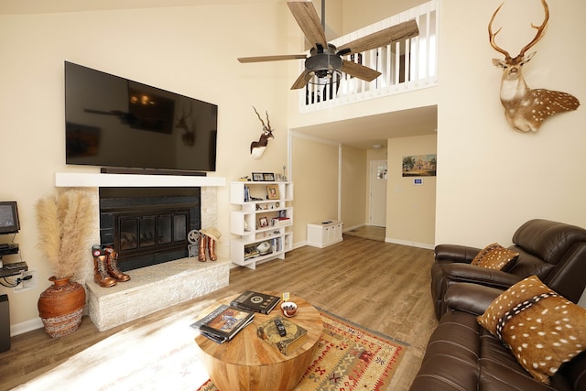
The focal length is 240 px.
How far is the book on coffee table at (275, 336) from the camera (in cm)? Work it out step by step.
Endpoints: (256, 330), (307, 332)
Actual size ≈ 30.3 cm
Size in pixels = √((307 - 256)² + (332 - 330)²) = 51 px
Distance from the camera = focal length · actual size / size in pixels = 240 · 30.3 / 51 = 142.6 cm
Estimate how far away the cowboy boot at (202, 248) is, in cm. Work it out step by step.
Endpoints: (202, 234), (202, 261)
Actual size ≈ 35.8 cm
Size in pixels = 261 - 234 = 27 px
Distance from the camera = focal length · actual size / size in pixels = 240 · 35.8 / 27 = 318.2 cm
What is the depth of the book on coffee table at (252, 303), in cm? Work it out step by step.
Endpoints: (235, 298), (276, 305)
Actual size ≈ 32.4 cm
Size in pixels = √((276 - 235)² + (305 - 298)²) = 42 px
Distance from the camera = focal length · actual size / size in pixels = 240 · 32.4 / 42 = 185.1 cm
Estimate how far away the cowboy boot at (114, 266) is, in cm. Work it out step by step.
Endpoints: (106, 247), (125, 281)
Actual size ≈ 39.7 cm
Size in pixels = √((125 - 106)² + (281 - 247)²) = 39 px
Distance from the camera = focal length · actual size / size in pixels = 240 · 39.7 / 39 = 244.3 cm
